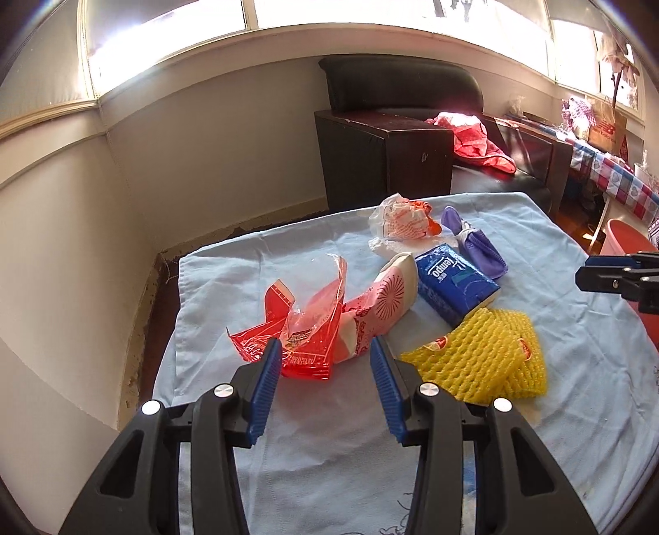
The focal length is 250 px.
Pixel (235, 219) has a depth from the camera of 1.20 m.
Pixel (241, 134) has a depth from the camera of 0.92 m.
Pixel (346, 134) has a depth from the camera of 0.67 m.
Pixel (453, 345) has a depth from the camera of 0.15 m.
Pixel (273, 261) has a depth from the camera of 0.28 m.
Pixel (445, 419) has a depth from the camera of 0.06 m.
